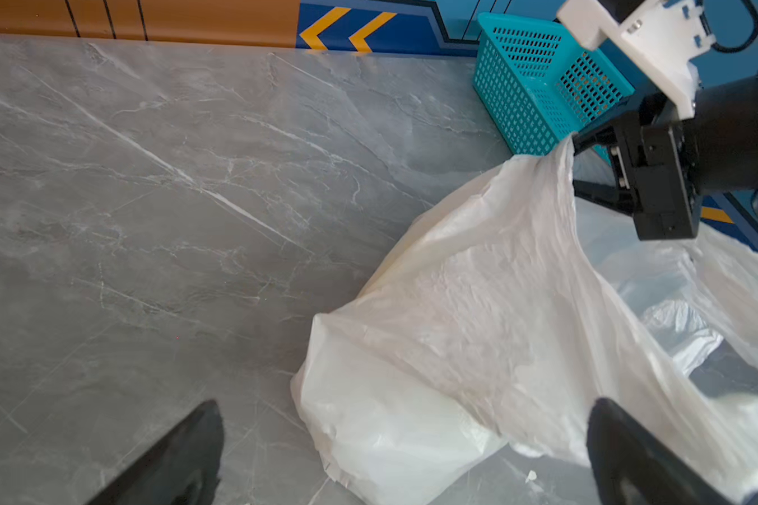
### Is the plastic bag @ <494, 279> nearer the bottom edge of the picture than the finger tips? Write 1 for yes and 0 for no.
0

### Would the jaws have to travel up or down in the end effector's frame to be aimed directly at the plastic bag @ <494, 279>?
down

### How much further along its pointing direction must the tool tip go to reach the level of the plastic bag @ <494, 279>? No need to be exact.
0.10 m

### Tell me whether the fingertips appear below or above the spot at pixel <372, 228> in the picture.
below

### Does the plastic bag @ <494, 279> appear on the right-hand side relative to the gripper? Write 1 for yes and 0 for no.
1

